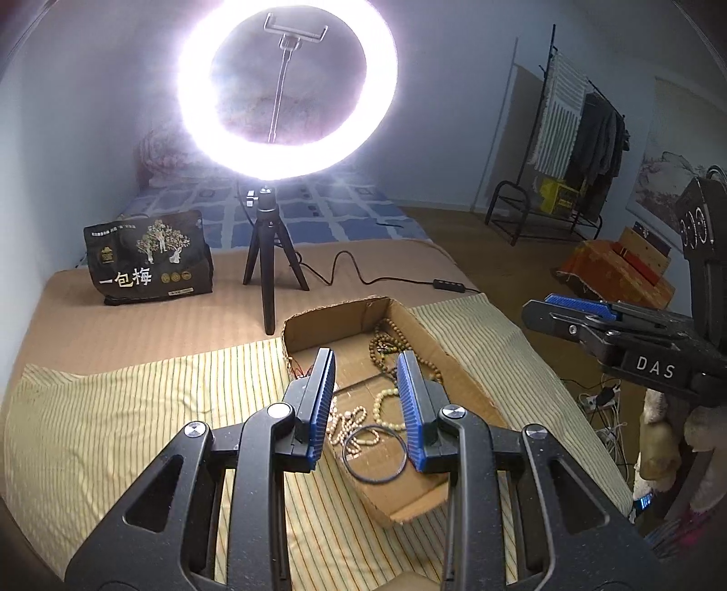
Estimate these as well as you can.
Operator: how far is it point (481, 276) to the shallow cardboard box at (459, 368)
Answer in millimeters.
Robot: 1132
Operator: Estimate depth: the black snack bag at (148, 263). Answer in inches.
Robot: 14.1
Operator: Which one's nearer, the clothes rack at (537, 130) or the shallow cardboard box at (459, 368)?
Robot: shallow cardboard box
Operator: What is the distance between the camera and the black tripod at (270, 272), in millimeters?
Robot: 380
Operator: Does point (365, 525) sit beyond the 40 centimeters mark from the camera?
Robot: nope
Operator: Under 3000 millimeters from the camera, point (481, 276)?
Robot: yep
